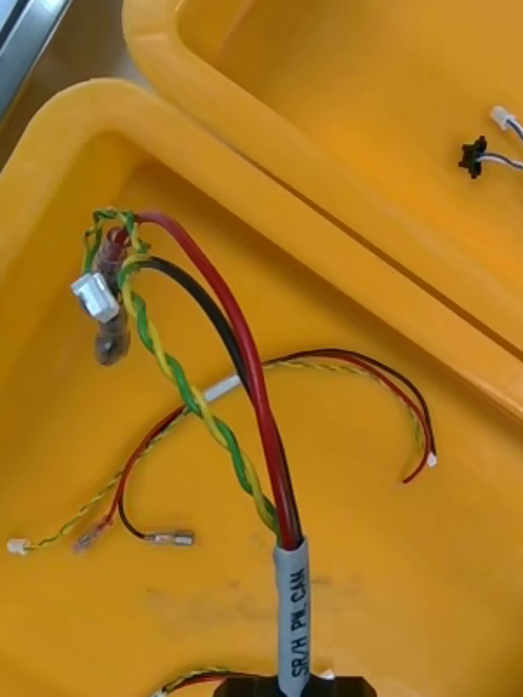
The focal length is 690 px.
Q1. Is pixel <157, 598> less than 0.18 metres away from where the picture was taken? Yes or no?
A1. No

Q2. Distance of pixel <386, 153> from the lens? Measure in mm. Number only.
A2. 267

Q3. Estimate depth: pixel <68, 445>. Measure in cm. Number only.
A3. 29.4

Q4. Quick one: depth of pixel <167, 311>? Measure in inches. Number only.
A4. 11.1

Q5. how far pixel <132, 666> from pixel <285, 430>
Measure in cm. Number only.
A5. 13.5

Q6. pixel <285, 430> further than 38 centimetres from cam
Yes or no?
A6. No

